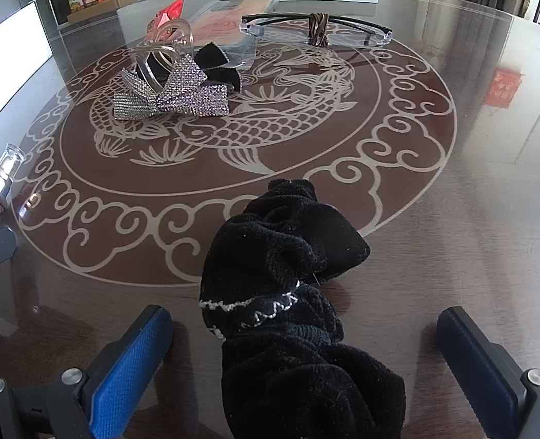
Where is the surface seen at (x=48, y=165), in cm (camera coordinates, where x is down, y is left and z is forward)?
(-3.8, 16.6, 19.0)

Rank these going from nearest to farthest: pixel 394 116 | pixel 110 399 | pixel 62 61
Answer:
1. pixel 110 399
2. pixel 394 116
3. pixel 62 61

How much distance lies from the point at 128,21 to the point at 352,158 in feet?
1.427

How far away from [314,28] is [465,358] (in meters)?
0.268

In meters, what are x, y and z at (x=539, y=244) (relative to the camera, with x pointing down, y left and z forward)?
(0.014, -0.140, 0.121)

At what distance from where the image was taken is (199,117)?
0.648ft

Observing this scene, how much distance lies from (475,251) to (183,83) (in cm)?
18.6

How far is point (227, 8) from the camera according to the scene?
0.307m

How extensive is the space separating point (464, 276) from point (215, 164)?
5.42 inches

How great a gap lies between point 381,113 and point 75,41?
488 millimetres

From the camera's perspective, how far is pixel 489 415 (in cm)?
5.7

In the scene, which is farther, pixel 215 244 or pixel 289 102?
pixel 289 102

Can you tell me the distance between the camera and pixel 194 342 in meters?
0.115

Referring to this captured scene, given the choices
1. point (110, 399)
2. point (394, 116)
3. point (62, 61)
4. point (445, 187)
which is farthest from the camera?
point (62, 61)

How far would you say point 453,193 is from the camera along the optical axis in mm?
145

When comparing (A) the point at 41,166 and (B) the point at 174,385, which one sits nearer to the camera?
(B) the point at 174,385

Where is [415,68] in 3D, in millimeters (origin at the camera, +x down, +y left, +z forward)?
(-129, -121, 224)

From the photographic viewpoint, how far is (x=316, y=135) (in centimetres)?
17.7

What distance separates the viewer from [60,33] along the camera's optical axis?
451mm

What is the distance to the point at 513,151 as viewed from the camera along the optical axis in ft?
0.530

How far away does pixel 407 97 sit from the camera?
0.647 ft

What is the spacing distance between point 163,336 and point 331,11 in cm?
37.6

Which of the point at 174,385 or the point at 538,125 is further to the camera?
the point at 538,125
